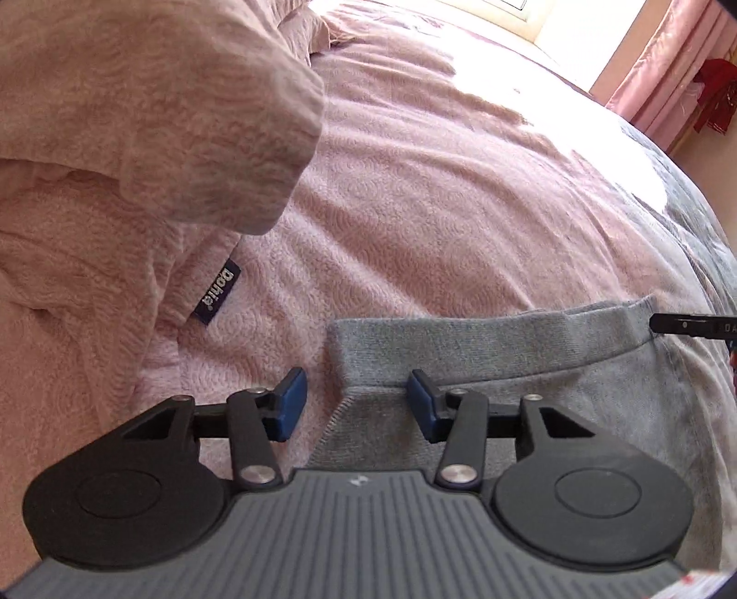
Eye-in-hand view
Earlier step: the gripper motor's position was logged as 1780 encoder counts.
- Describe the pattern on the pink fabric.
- It has a subtle pattern of repeating concentric swirls.
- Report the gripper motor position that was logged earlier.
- The logged gripper motor position was 1780 encoder counts.
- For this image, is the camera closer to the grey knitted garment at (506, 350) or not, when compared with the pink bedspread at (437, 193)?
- Yep
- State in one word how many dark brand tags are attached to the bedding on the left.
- One
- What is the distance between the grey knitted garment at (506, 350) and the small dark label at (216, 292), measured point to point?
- Straight-line distance, the grey knitted garment at (506, 350) to the small dark label at (216, 292): 159mm.
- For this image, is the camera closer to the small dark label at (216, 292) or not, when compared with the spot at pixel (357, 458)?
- Nope
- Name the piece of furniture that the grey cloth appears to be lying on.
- A bed
